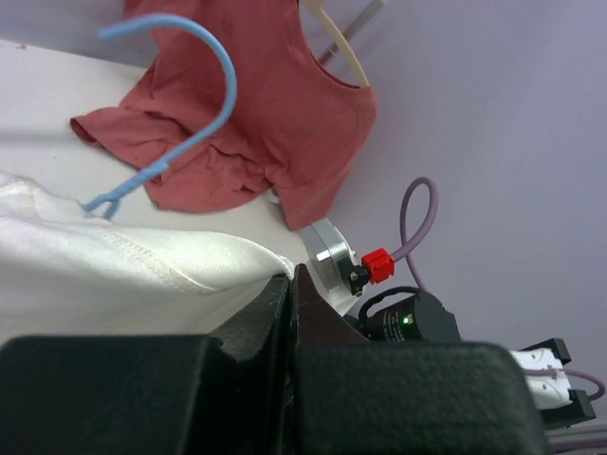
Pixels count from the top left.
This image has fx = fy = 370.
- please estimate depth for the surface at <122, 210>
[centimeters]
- ~58.4 cm
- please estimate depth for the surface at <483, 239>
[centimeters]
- ~67.3 cm
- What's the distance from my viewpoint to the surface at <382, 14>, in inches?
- ~28.8 in
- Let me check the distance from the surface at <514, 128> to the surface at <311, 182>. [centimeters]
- ~37.9 cm
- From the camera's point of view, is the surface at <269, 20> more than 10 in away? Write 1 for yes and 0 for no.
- 1
